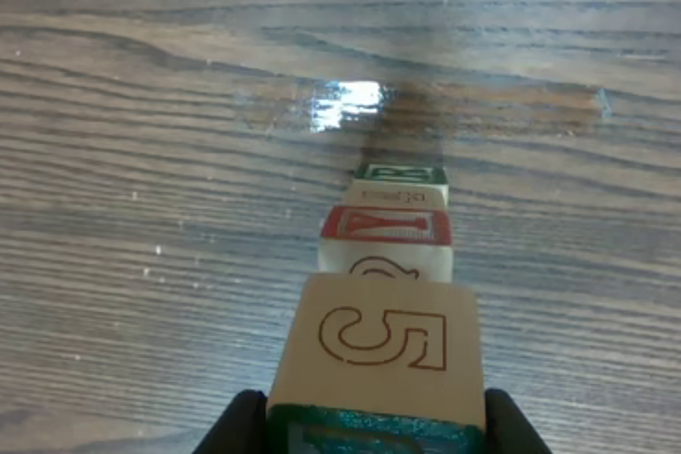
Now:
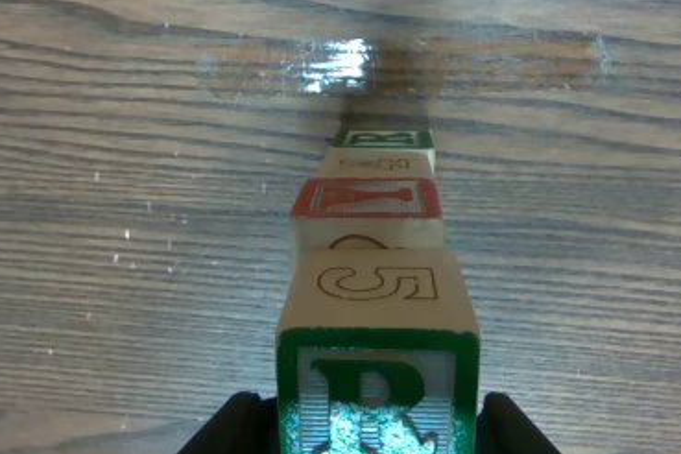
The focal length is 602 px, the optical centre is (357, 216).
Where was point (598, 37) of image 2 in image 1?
[601, 91]
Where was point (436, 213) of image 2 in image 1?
[448, 242]
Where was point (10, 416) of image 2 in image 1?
[34, 417]
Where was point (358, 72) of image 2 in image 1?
[381, 112]
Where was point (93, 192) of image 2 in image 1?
[130, 210]
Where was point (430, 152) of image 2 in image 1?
[444, 187]
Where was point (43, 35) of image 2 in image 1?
[96, 66]
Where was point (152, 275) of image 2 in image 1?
[178, 290]
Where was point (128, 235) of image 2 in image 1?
[159, 251]
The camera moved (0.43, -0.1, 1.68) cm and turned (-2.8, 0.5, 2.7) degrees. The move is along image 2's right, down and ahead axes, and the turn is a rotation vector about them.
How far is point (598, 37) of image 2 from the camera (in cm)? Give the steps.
Match in image 1: (601, 91)
Lens distortion: small
Corrected for the turn = (601, 91) rotated by (2.8, -0.5, -2.7) degrees = (591, 49)
Shift in y = 49 - 37 = 12 px
Pixels from centre = 49 - 216 = -167 px
Depth = (focal length * move down - pixels from centre * move ahead) / shift = (602 * (-0.1) - (-167) * 1.68) / 12 = (-60.2 - (-280.56)) / 12 = 220.36 / 12 = 18.4 cm
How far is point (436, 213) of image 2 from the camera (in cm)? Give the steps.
Match in image 1: (448, 242)
Lens distortion: small
Corrected for the turn = (448, 242) rotated by (2.8, -0.5, -2.7) degrees = (443, 208)
Shift in x = 443 - 436 = 7 px, too small to triangulate
Depth ≈ 11.8 cm
